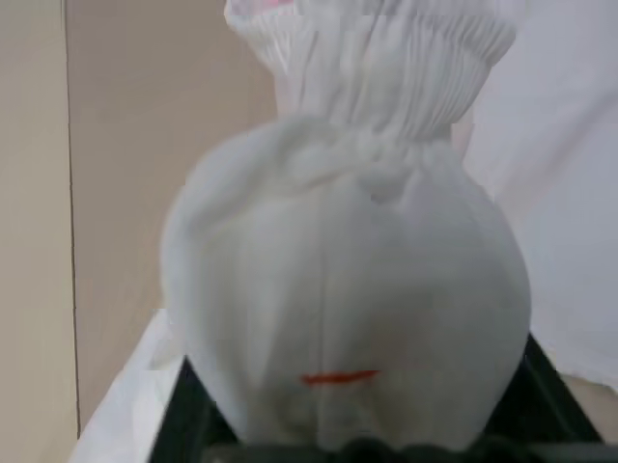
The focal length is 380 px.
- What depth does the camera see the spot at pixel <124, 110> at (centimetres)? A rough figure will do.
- About 28 cm
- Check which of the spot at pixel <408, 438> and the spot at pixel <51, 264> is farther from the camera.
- The spot at pixel <51, 264>
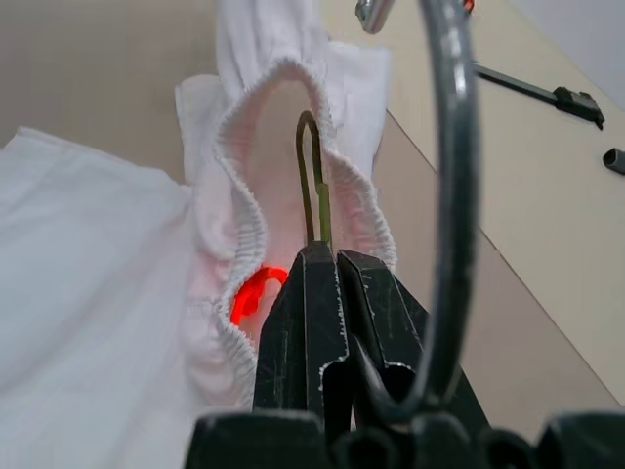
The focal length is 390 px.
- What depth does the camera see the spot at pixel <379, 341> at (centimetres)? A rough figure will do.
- About 6 cm
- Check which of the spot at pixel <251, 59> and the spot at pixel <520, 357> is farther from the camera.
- The spot at pixel <520, 357>
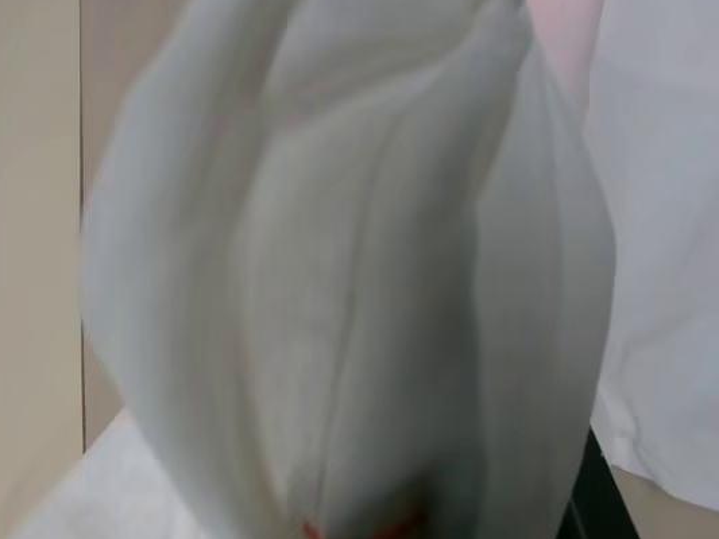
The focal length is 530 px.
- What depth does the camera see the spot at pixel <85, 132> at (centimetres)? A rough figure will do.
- About 29 cm
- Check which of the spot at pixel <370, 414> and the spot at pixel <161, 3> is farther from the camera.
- The spot at pixel <161, 3>
